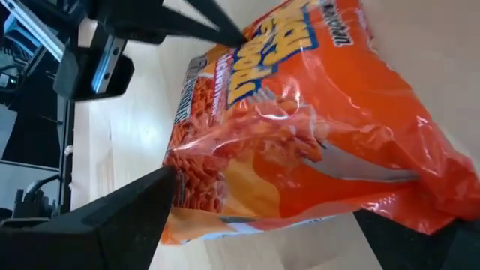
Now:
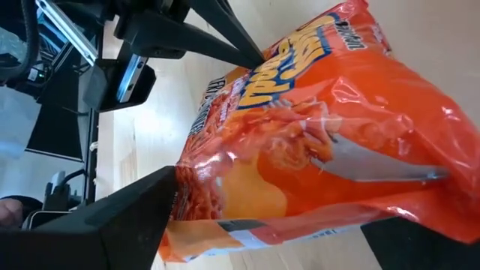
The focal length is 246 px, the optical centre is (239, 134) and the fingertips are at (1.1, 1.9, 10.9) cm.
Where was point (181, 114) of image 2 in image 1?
[158, 112]
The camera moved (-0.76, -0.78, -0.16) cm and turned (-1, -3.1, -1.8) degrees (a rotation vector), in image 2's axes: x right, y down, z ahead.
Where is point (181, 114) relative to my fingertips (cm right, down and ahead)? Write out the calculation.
Match in image 1: (158, 112)
Lens distortion: small
With the camera's turn undone = (158, 112) rotated by (1, 3.1, 1.8) degrees = (173, 106)
Parallax in x = 173 - 181 = -8 px, too small to triangulate
Estimated depth ~ 23.5 cm
Right of the camera = (x - centre x) * depth / focal length = (181 - 239) * 23.5 / 246 = -5.5 cm
Down from the camera = (y - centre y) * depth / focal length = (114 - 134) * 23.5 / 246 = -1.9 cm
Offset = (right, down, depth) - fingertips = (-5.5, -1.9, 23.5) - (1.1, 1.9, 10.9) = (-6.6, -3.8, 12.6) cm
Is that point where the fingertips would close? no
